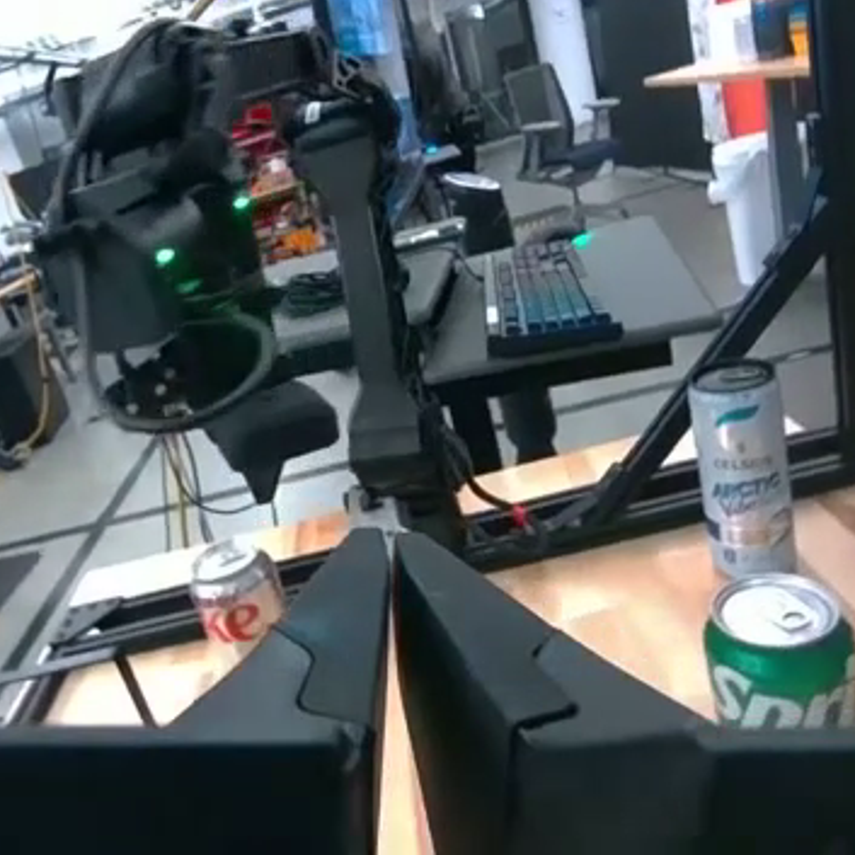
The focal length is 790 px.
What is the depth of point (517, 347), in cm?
93.8
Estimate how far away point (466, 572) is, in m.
0.089
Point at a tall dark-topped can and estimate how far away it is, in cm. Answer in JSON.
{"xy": [732, 396], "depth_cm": 52.1}
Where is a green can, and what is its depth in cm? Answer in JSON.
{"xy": [781, 650], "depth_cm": 35.5}
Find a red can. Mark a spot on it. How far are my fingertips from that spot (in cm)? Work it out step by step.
Where the fingertips would meet: pixel (389, 563), depth ~ 11.0 cm
Red can: pixel (238, 589), depth ~ 56.9 cm
Forward = object depth - fingertip depth = 56.9 - 11.0 = 45.9 cm
Right of the fingertips ~ -6.7 cm
Down from the fingertips ~ 9.9 cm
Total distance = sqrt(forward**2 + right**2 + down**2) = sqrt(45.9**2 + (-6.7)**2 + 9.9**2) = 47.4 cm
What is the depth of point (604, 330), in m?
0.907
